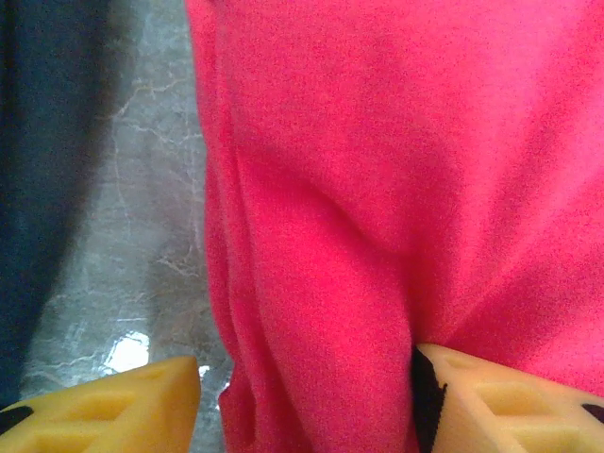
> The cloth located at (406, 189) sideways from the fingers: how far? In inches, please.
Right 0.9 in.
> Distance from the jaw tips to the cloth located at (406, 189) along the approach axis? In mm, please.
12 mm.
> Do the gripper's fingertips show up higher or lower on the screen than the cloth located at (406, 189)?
Lower.
